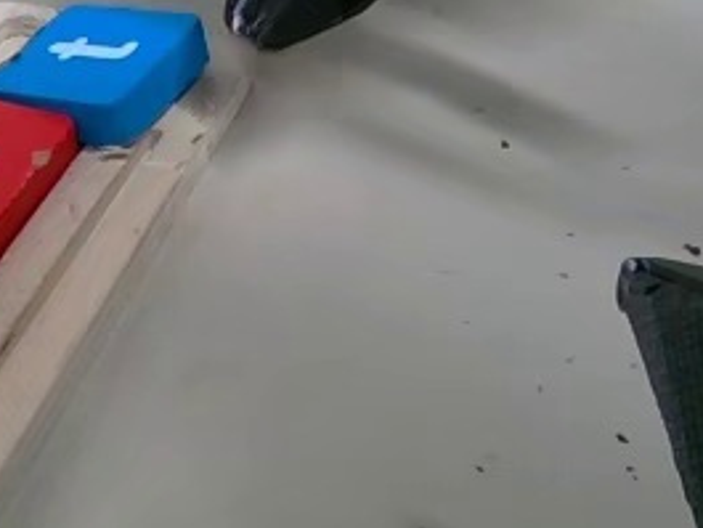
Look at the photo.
### Report the depth value at the spot at <213, 171>. Measure in centimetres.
18 centimeters.

### What distance separates the spot at <566, 33> from the spot at <110, 412>, in centimetres?
13 centimeters.

### Compute the norm of the vector from the spot at <213, 171> to the spot at <112, 428>. Measure in centimetres.
6 centimeters.

### Find the distance between the spot at <112, 428> and the camera. Measure in centimetres.
14 centimeters.

### From where the camera stands, is the spot at <319, 441> or the spot at <566, 33> closer?
The spot at <319, 441>.

